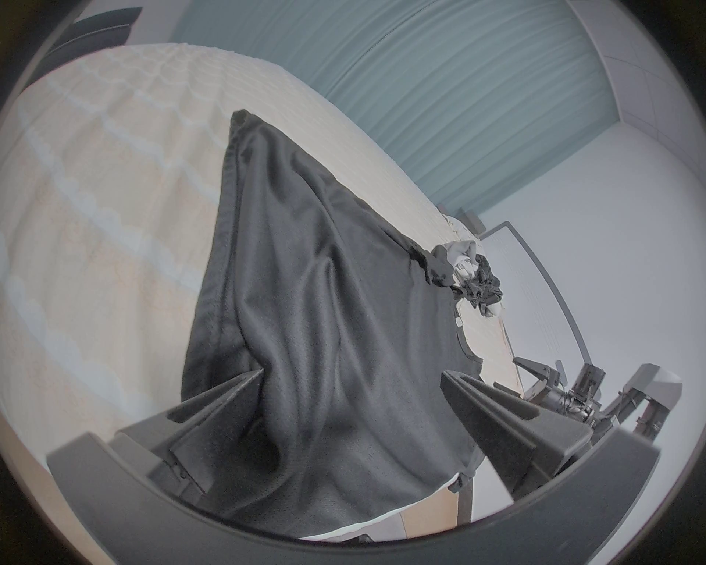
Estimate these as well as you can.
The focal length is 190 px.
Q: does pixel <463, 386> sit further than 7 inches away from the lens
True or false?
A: False
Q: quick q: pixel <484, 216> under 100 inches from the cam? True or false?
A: True
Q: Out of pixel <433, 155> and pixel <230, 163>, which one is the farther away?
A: pixel <433, 155>
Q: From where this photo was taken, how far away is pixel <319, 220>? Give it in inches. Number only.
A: 7.6
